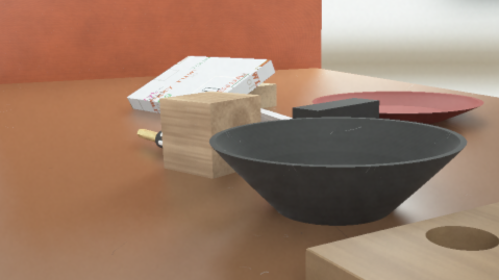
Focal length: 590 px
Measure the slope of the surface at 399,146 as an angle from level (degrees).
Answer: 48 deg.
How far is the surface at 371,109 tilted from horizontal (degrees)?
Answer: 90 deg.
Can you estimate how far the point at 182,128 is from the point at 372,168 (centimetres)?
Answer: 18 centimetres.
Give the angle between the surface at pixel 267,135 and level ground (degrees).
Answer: 49 deg.
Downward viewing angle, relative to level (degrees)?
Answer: 11 deg.
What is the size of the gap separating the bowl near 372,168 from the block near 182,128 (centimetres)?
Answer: 3 centimetres.
